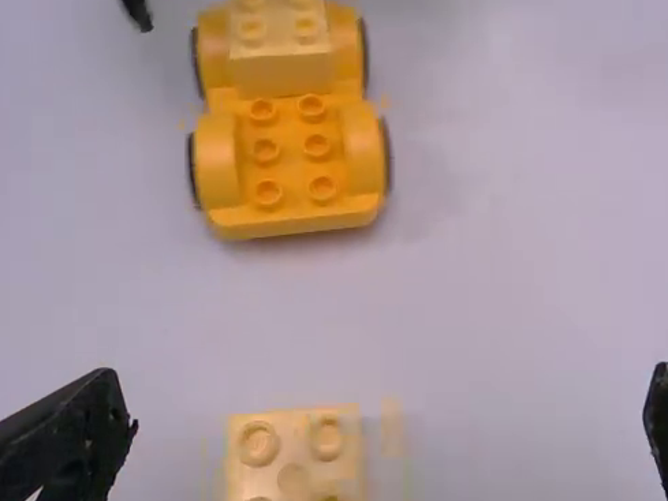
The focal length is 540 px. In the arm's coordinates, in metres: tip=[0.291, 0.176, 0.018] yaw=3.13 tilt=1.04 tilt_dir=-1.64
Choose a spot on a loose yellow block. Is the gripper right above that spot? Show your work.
Loose yellow block: at (293, 474)
Where the gripper would land: (368, 450)
Error right in the picture ~ -0.018 m
Error up in the picture ~ -0.008 m
Picture right, in the arm's axes = (cos(yaw), sin(yaw)) = (cos(3.13), sin(3.13)) = (-1.000, 0.012)
Picture up, in the arm's axes = (-sin(yaw), cos(yaw)) = (-0.012, -1.000)
Move = error right * picture right + error up * picture up = -0.018 * (-1.000, 0.012) + (-0.008) * (-0.012, -1.000) = (0.018, 0.008) m
New position = tip + move = (0.291, 0.176) + (0.018, 0.008) = (0.309, 0.184) m
Distance to move = sqrt(0.018**2 + 0.008**2) = 0.01970 m
Lined up (within 0.02 m)? 0.01970 < 0.02, so yes
